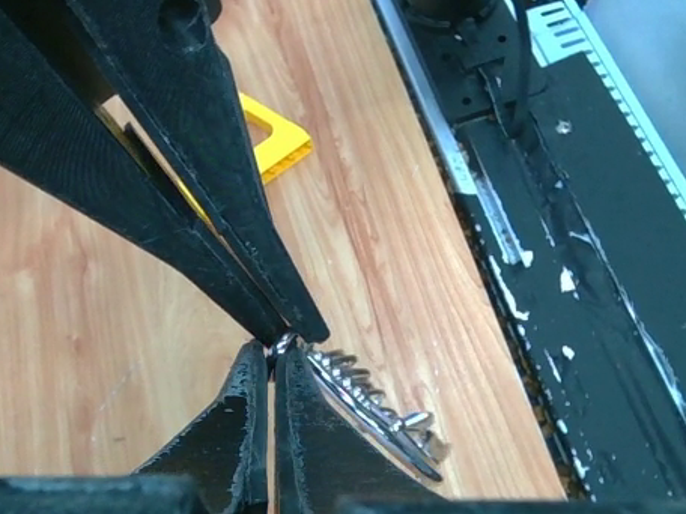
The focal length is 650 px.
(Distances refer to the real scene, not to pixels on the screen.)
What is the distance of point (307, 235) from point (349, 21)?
179 millimetres

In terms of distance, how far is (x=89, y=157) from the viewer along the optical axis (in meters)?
0.10

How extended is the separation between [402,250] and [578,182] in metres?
0.12

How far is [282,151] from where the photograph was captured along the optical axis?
0.44 m

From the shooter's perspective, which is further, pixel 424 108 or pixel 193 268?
pixel 424 108

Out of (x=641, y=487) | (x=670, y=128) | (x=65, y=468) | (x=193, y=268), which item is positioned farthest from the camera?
(x=670, y=128)

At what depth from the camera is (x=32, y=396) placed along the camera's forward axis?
15.74 inches

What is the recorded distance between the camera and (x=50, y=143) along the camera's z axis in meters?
0.10

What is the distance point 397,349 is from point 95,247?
0.720ft

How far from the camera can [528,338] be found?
391 mm

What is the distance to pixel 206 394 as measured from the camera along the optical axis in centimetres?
39.1

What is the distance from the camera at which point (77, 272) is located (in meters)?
0.43

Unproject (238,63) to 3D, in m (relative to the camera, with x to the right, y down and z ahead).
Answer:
(-0.080, -0.146, 0.493)

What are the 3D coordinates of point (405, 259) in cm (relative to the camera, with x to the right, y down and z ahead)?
(3.8, 0.2, 41.7)

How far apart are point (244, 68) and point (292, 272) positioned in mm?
388

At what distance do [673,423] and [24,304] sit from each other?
405mm

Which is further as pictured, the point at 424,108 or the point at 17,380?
the point at 424,108

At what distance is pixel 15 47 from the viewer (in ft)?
0.28

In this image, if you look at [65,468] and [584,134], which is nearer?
[65,468]

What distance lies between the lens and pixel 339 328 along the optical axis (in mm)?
402

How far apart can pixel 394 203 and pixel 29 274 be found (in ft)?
0.84

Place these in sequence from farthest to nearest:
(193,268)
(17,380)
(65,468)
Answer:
(17,380) > (65,468) > (193,268)

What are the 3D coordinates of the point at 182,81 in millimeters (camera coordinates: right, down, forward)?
(-26, -29, 105)
